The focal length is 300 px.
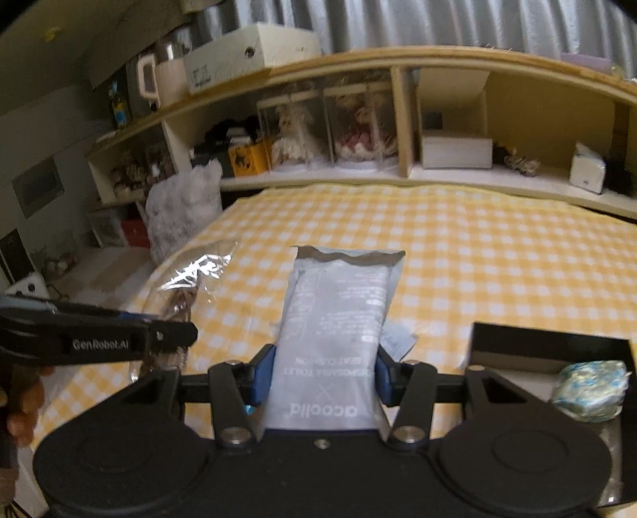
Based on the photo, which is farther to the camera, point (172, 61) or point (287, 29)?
point (172, 61)

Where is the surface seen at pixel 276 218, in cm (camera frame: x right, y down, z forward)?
(-10.0, -12.0, 60.1)

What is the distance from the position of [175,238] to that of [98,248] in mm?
1182

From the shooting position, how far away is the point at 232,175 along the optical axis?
853 millimetres

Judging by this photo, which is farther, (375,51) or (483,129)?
(483,129)

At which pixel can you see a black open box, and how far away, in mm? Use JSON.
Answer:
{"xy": [549, 342], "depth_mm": 233}

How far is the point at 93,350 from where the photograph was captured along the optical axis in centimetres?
9.1

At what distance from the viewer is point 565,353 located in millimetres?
229

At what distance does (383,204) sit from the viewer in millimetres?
573

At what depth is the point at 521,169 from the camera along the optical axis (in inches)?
22.20

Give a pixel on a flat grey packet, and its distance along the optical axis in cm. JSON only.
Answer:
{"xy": [334, 326], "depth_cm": 13.3}

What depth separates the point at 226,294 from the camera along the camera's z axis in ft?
1.432

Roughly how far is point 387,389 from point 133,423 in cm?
8.2

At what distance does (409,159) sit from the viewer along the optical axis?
605 mm

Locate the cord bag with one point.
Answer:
[186,287]

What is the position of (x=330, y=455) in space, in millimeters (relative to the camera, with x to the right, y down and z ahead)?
(1, 36, 51)

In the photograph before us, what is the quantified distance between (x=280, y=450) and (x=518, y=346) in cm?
29.1

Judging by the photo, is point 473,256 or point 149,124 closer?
point 473,256

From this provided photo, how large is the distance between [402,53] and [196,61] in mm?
511

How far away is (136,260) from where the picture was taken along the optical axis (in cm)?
113.3
